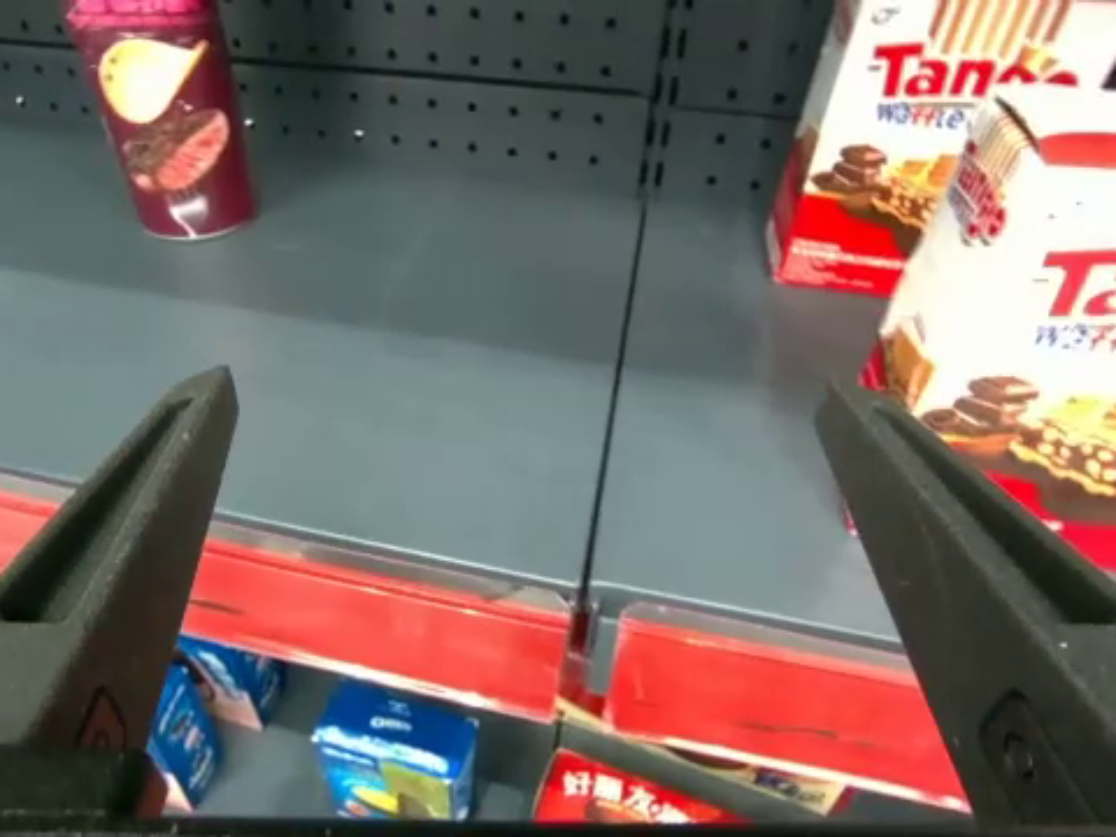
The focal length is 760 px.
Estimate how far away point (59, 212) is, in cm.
43.4
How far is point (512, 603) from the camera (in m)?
0.25
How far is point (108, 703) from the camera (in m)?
0.08
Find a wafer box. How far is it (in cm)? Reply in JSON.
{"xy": [1086, 326], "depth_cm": 19.4}
